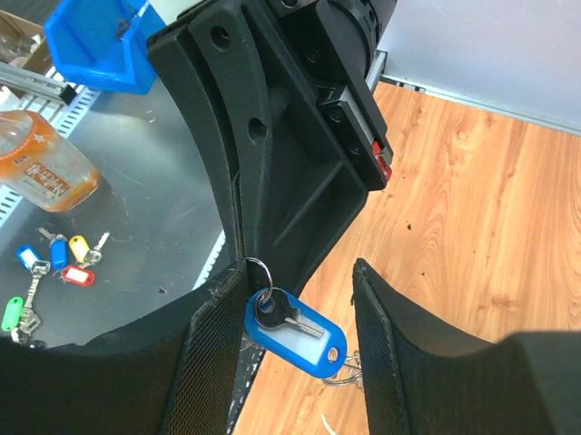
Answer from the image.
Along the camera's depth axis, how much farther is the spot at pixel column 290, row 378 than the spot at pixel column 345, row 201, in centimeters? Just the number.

33.5

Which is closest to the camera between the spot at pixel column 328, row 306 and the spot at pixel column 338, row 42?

spot at pixel column 338, row 42

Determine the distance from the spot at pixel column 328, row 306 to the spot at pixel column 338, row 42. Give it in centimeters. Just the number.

44.6

